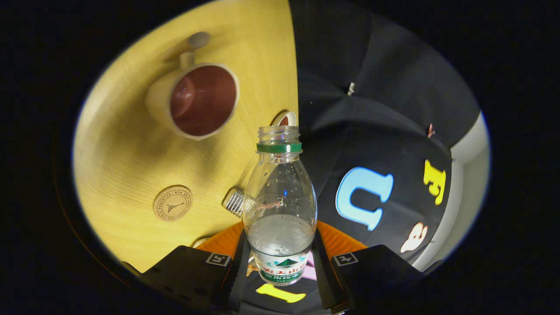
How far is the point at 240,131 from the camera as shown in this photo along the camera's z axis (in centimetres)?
37.1

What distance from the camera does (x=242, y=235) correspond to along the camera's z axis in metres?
0.105

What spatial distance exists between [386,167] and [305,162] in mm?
448

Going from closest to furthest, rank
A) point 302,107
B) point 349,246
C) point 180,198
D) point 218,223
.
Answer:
point 349,246, point 180,198, point 218,223, point 302,107

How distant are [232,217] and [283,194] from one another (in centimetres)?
51.4

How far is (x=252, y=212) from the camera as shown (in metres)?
0.097

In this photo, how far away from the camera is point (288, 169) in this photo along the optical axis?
0.097 metres

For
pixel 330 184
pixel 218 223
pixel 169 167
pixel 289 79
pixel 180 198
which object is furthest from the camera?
pixel 330 184

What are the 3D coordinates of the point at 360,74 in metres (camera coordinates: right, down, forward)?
(0.471, -0.623, 0.612)

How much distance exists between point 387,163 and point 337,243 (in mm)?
748

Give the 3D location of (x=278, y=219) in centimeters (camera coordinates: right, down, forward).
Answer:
(-0.3, 4.4, 9.2)

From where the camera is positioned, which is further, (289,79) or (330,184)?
(330,184)

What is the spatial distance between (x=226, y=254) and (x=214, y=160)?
0.282 m

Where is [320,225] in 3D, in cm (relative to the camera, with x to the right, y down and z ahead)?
(3.5, 6.8, 12.0)

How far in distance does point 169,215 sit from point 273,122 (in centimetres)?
47.9

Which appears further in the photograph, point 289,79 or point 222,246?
point 289,79

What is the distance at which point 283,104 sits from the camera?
545 millimetres

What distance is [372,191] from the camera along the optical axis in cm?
57.5

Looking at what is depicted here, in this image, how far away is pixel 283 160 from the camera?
0.096 metres

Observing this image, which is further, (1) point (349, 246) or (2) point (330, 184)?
(2) point (330, 184)

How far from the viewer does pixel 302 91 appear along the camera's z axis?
2.998ft

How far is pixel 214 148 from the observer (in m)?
0.297

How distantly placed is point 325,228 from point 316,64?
0.995m
